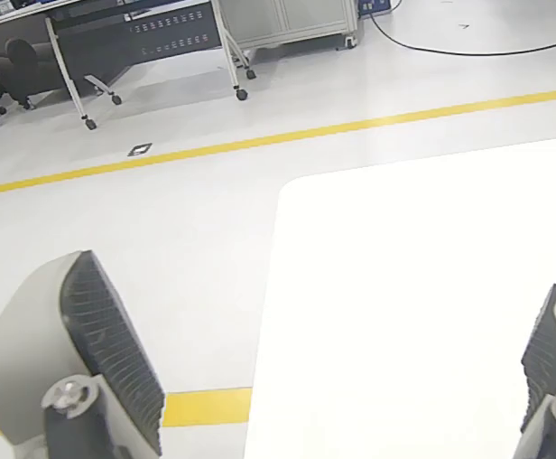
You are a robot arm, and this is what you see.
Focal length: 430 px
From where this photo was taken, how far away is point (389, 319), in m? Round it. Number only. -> 0.3
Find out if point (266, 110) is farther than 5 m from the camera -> no
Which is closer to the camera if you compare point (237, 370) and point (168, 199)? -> point (237, 370)
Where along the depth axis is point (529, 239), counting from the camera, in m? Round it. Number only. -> 0.4
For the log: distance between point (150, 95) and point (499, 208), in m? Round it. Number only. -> 3.3
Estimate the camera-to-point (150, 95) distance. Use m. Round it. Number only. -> 3.4
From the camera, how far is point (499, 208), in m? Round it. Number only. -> 0.4
